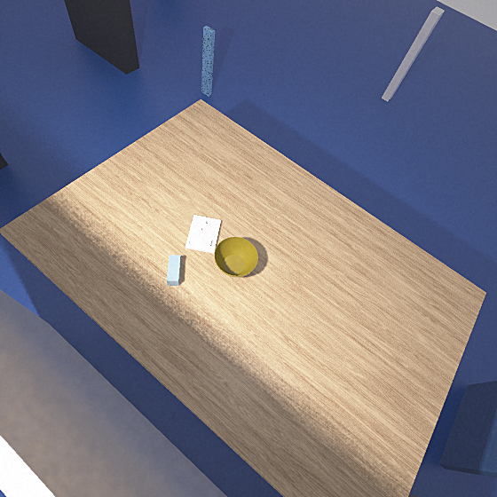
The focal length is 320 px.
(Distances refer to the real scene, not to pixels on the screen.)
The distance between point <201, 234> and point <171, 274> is 169 mm.
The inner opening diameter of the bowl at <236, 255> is 126 mm.
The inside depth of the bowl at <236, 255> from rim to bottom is 56 mm.
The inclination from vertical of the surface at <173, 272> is 90°.
